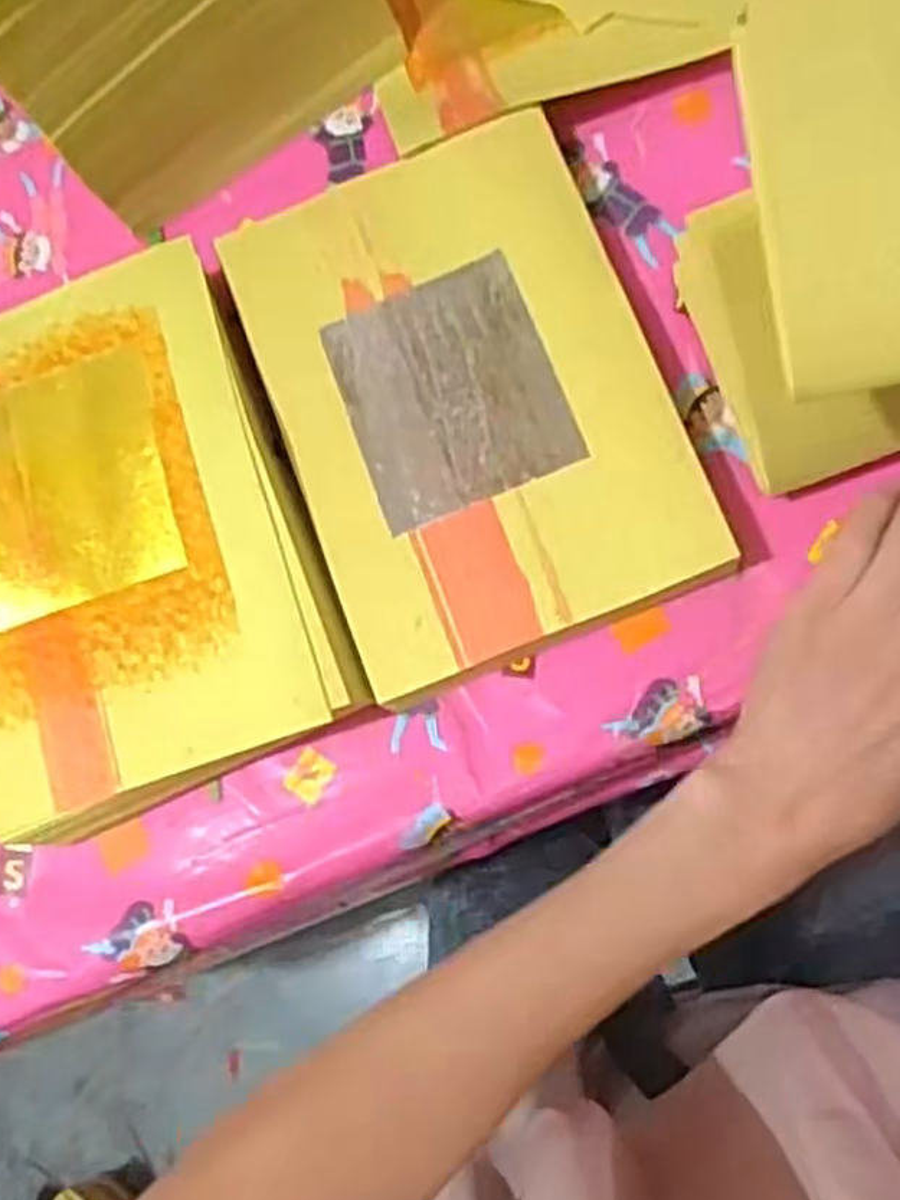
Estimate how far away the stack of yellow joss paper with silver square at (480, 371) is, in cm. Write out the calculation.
Opposite edges: (371, 172), (563, 635)
Physical span ≈ 22.1 cm
Apparent span = sqrt((563 - 371)^2 + (635 - 172)^2) = 501 px
Focal length ≈ 1050 px
Depth = focal length * physical span / apparent span = 1050 * 22.1 / 501 = 46.3 cm
